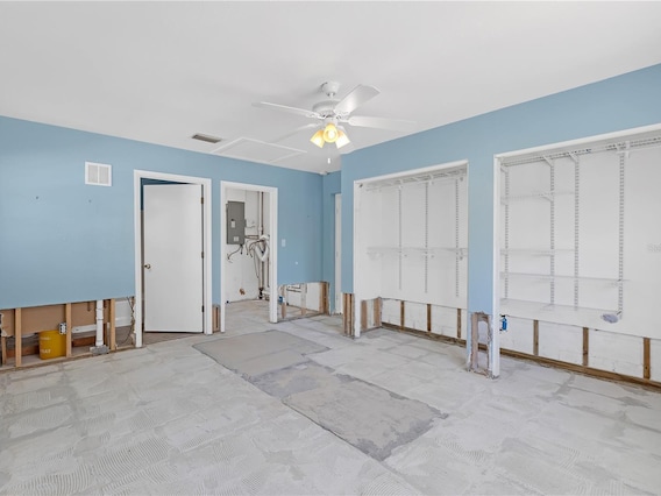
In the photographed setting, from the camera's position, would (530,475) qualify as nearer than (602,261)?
Yes

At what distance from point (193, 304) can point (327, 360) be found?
2.33 metres

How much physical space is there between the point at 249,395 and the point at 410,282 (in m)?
3.02

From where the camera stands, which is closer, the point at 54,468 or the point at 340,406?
the point at 54,468

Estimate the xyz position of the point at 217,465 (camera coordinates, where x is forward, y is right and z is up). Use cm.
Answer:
(211, -70, -133)

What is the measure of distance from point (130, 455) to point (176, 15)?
2.71 metres

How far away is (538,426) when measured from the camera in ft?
8.65

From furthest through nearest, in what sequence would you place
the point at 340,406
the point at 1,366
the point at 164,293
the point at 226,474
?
the point at 164,293, the point at 1,366, the point at 340,406, the point at 226,474

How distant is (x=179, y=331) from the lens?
512 cm

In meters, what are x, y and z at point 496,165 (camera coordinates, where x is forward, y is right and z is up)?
(3.66, 1.70, 0.84)

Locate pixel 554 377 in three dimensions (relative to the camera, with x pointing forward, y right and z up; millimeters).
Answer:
(3594, 2237, -1299)

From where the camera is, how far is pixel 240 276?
26.3 ft

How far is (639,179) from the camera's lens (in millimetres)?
3436

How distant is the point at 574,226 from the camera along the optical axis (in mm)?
3797

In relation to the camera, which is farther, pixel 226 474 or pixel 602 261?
pixel 602 261

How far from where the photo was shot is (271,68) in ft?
8.52

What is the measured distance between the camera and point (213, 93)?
3.05 m

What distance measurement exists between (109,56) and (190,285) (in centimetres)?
338

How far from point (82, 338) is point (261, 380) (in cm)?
271

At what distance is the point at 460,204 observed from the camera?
15.6ft

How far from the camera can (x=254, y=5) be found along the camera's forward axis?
1918mm

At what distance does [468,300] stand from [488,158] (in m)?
1.52

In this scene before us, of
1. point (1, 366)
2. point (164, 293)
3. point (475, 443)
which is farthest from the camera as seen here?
point (164, 293)
